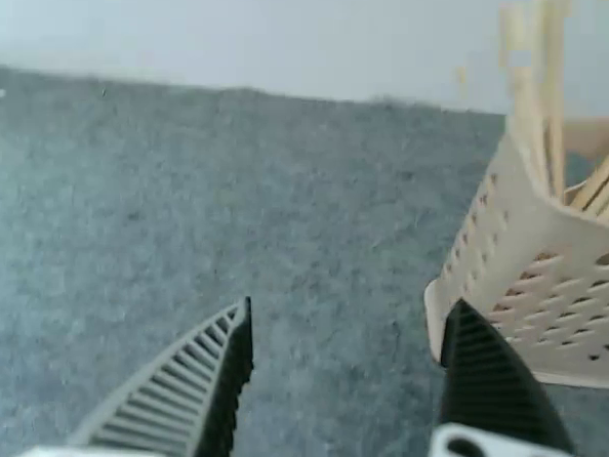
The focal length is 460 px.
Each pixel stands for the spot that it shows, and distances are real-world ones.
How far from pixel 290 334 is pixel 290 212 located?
11.1 cm

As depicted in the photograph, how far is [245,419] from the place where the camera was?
26.8cm

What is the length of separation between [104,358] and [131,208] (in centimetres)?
13.2

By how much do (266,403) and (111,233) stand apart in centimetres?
18.4

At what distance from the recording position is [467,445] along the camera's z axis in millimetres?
75

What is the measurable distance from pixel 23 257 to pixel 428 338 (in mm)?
297

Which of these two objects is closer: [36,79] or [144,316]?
[144,316]

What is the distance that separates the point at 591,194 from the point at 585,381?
0.452ft

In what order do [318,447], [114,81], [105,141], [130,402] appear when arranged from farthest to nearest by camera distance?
[114,81], [105,141], [318,447], [130,402]

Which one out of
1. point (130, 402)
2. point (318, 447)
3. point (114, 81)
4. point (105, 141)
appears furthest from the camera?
point (114, 81)

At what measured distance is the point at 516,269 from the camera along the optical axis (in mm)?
223

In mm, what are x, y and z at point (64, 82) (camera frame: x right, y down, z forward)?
(-251, -152, 484)

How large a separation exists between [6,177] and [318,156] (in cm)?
27.1

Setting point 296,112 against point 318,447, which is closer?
point 318,447

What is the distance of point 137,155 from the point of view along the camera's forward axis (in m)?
0.422

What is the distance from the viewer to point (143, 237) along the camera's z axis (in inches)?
14.11

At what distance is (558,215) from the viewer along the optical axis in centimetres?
19.2

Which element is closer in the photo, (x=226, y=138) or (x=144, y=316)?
(x=144, y=316)

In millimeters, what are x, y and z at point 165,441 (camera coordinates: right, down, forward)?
(-24, 36, 78)

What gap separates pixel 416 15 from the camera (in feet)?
1.419

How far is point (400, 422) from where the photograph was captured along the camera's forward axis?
270 millimetres

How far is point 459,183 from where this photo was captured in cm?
40.4

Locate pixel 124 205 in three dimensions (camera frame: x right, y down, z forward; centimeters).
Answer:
(-14.8, -1.9, 38.1)
